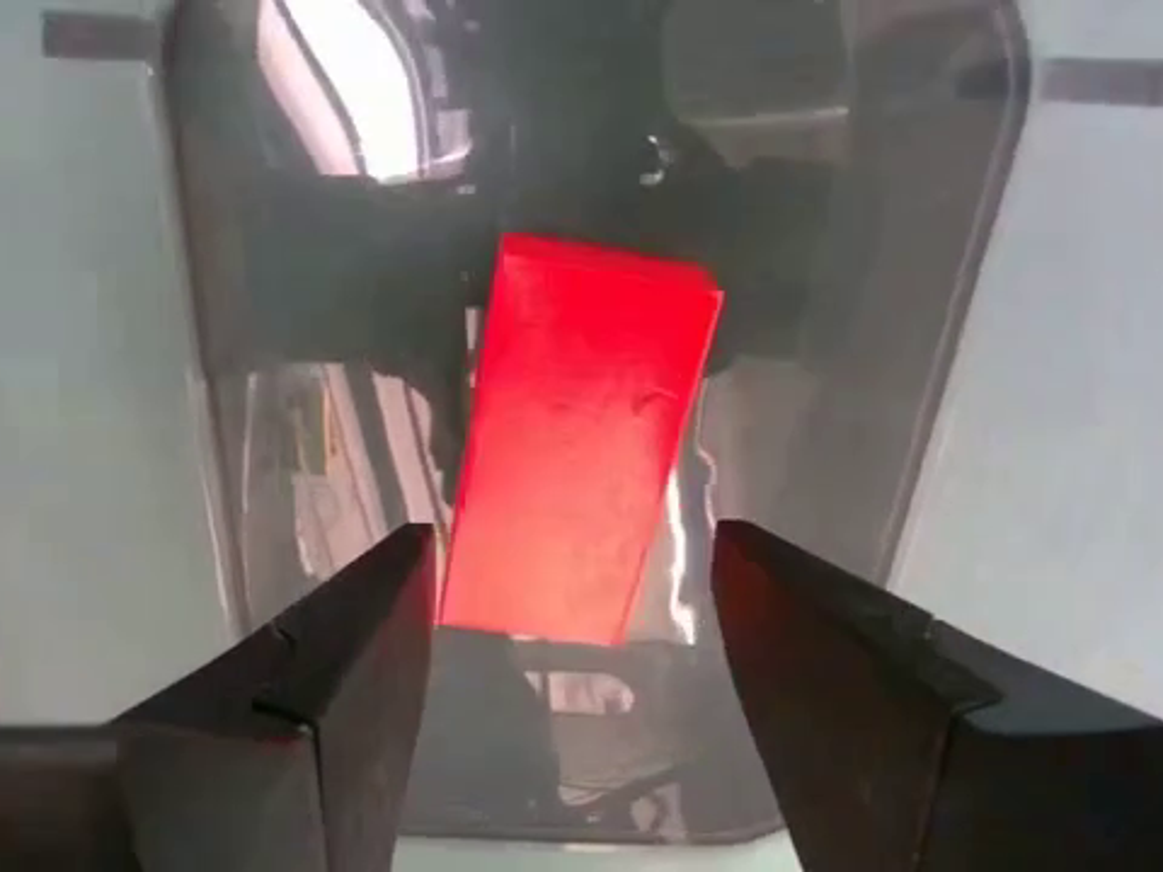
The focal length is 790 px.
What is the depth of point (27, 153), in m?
0.12
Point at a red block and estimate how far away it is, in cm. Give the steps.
Pixel: (575, 444)
Edges: (471, 426), (676, 462)
Apparent size = √((676 − 471)² + (462 − 426)²) = 208 px
Actual size ≈ 3.0 cm
Distance from the camera = focal length × actual size / apparent size = 790 × 3.0 / 208 = 11.4 cm
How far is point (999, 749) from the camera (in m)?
0.06
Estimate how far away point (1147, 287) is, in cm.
12.5
